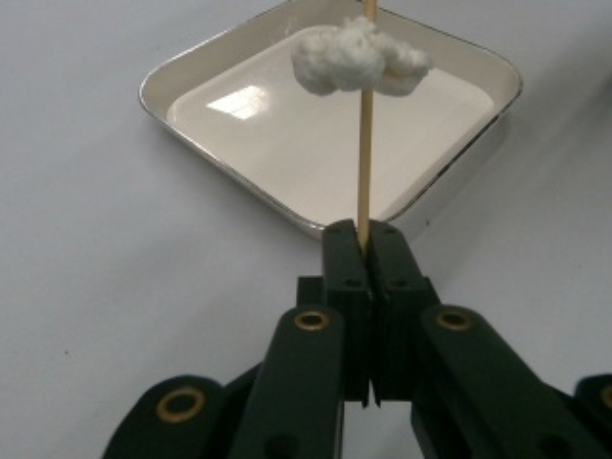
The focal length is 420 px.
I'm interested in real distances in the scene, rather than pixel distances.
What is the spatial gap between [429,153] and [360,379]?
0.14 metres

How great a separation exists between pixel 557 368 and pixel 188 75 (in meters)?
0.21

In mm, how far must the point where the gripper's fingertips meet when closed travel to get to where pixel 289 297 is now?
48

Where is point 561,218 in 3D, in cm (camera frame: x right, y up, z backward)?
(10.8, 0.4, -17.3)

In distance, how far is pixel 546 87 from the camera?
22.8 cm

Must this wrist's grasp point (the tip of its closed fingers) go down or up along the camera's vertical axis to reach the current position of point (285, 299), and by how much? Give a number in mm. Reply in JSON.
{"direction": "down", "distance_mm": 18}

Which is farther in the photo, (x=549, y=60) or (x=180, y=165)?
(x=549, y=60)

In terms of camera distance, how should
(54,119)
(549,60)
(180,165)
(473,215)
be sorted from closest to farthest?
(473,215) < (180,165) < (54,119) < (549,60)

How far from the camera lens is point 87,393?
13.5cm

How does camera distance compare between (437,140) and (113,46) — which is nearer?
(437,140)

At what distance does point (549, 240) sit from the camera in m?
0.17

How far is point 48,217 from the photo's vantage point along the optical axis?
0.593ft

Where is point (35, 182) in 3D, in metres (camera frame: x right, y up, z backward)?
(-0.125, 0.022, -0.193)

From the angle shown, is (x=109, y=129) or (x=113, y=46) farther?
(x=113, y=46)

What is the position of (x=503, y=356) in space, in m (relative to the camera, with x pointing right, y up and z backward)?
(0.029, -0.019, -0.061)

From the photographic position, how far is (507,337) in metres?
0.14

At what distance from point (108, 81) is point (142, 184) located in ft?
0.30

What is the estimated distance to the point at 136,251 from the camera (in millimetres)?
169

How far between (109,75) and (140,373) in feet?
0.60

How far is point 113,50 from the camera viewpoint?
10.29 inches

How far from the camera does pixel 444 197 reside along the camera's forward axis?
0.594 feet

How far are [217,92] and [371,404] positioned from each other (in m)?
0.18

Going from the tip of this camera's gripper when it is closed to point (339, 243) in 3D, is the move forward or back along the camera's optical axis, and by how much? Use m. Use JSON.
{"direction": "back", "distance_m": 0.018}

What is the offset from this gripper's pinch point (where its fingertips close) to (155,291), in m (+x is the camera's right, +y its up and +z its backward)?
(-0.069, -0.016, -0.044)

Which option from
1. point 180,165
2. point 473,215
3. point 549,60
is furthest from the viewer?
point 549,60

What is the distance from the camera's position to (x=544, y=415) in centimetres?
5.0

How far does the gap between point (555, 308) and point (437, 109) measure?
4.53 inches
